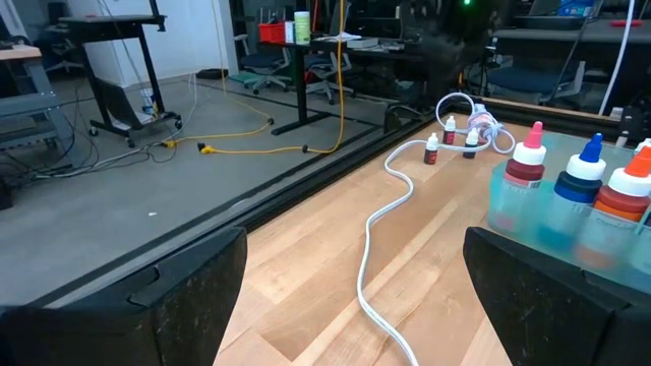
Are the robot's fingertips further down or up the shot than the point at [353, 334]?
In the shot, the robot's fingertips appear further up.
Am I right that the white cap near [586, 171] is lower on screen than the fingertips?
No.
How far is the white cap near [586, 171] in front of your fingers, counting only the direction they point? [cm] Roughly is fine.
The white cap near [586, 171]: 19 cm.
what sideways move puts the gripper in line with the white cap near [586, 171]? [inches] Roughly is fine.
Approximately 9 in to the right.
